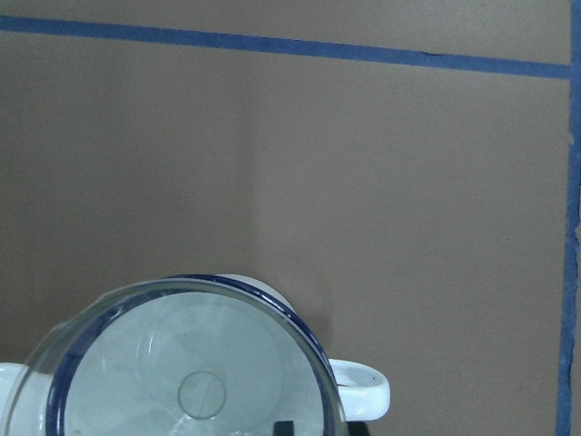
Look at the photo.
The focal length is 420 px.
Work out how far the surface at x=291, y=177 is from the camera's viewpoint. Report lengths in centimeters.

It's 26 centimeters away.

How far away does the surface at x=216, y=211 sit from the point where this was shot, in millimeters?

That's 261 millimeters.

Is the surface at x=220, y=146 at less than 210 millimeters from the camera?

no

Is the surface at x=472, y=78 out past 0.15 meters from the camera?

yes

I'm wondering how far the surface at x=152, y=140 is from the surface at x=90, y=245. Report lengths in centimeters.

Roughly 7 centimeters.

